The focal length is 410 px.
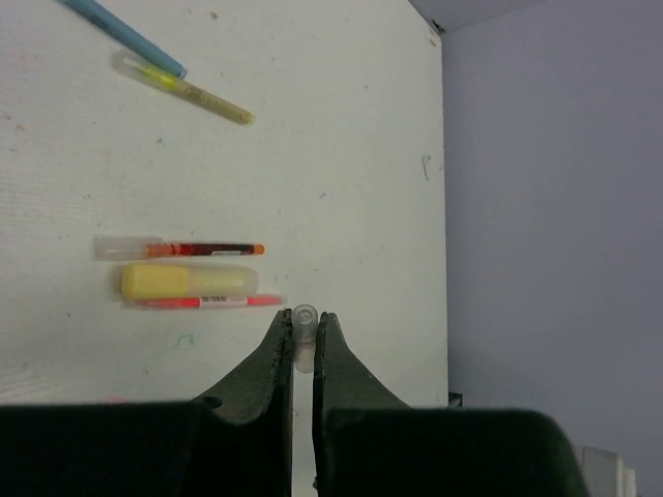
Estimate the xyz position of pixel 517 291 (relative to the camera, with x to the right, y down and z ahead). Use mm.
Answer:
(329, 73, 737)

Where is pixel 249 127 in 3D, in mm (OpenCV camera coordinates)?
(-80, -111, 362)

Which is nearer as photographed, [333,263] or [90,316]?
[90,316]

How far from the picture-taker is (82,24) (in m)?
0.25

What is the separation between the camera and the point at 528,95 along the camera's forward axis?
722mm

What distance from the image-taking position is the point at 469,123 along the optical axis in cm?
78.2

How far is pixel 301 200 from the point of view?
1.378ft

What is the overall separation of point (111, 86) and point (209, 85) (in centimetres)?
8.3

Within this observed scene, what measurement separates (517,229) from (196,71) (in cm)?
61.5

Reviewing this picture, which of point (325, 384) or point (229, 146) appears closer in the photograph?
point (325, 384)

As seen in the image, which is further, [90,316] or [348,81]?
[348,81]

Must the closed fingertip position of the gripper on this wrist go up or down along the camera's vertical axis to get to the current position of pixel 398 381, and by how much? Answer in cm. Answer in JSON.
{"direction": "down", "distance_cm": 16.7}

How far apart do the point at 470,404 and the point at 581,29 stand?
70.1cm

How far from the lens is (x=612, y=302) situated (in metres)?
0.65

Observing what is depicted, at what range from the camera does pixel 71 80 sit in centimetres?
24.4

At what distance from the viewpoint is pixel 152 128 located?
28.7 centimetres

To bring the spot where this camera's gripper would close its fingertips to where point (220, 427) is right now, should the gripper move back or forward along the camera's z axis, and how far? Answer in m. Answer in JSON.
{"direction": "back", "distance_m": 0.111}

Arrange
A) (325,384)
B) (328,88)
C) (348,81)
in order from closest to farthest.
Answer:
(325,384) → (328,88) → (348,81)

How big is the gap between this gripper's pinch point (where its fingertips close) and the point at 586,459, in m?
0.13

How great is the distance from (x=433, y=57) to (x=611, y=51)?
0.932 feet

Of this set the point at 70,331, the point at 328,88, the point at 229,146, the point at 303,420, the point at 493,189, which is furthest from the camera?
the point at 493,189

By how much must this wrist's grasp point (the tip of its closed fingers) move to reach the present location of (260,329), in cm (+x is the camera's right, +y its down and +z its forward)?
(-6.3, 4.7, 22.2)

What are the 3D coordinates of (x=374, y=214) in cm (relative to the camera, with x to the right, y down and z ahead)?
(4.9, -4.9, 54.1)

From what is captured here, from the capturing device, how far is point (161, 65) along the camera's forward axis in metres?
0.29

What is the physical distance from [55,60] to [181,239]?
134mm

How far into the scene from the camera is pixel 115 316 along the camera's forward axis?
0.26 metres

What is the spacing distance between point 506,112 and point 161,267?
2.274 feet
